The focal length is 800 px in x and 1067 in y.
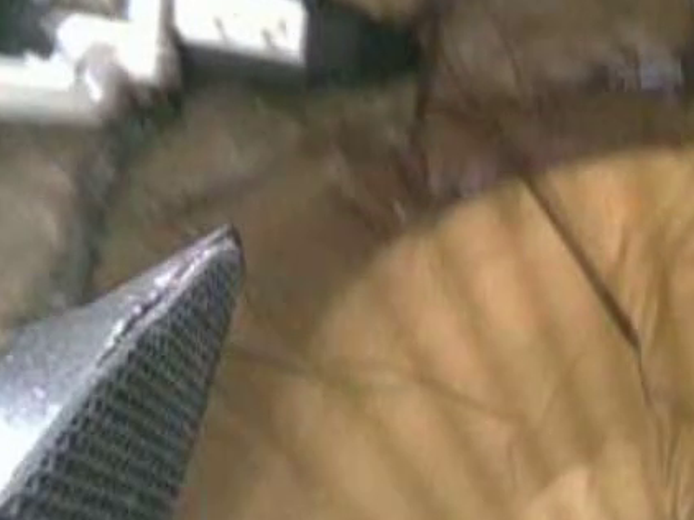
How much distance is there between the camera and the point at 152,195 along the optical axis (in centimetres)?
17.4

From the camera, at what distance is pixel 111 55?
0.464 feet

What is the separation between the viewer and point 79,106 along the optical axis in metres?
0.142

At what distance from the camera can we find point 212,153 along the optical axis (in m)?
0.175
